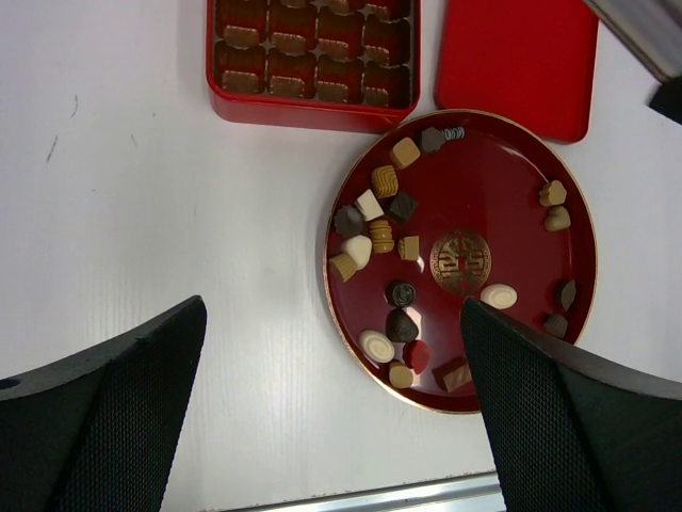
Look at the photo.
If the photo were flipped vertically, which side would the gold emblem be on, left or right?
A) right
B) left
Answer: A
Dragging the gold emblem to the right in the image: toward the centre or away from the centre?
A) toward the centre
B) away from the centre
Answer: B
